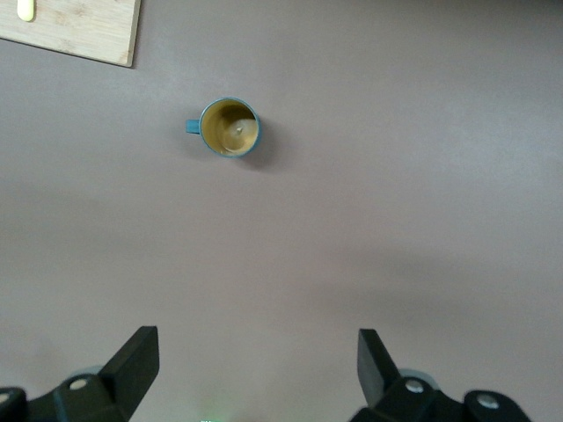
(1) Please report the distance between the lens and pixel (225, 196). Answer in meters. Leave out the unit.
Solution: 0.585
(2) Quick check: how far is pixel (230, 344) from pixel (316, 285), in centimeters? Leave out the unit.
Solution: 19.9
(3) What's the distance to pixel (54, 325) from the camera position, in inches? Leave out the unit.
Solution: 25.1
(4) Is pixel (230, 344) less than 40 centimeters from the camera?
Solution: No.
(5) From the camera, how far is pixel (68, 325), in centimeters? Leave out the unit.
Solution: 63.7
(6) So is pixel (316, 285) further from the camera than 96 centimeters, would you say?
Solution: No.
